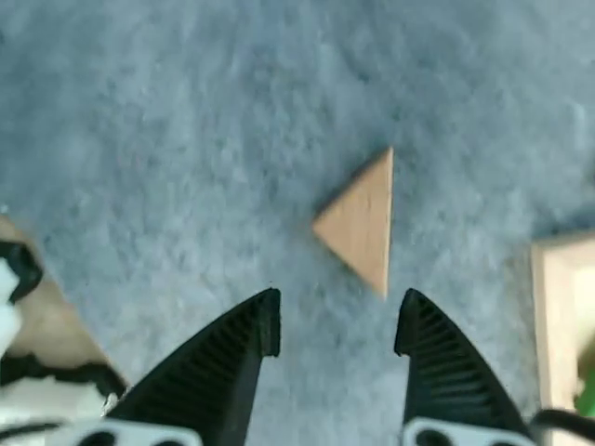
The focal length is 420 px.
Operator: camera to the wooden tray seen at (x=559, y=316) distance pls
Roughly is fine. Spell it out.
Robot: fourteen centimetres
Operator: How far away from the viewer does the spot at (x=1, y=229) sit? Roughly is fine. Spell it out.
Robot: fourteen centimetres
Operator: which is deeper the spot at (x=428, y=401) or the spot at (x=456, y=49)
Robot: the spot at (x=456, y=49)
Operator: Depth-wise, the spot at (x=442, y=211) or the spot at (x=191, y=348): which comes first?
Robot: the spot at (x=191, y=348)
